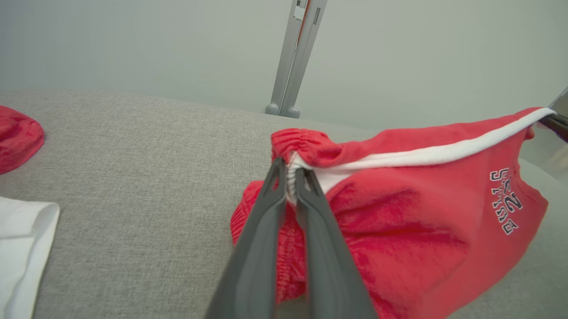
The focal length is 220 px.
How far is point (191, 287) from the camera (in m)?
0.130
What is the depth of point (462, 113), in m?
0.718
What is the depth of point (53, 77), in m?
0.524
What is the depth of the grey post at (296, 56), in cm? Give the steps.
Actual size ≈ 7.5 cm
Edges: (280, 53), (308, 59)
Apparent size = √((308 − 280)² + (59 − 53)²) = 29 px
Distance = focal length × actual size / apparent size = 220 × 7.5 / 29 = 56.9 cm
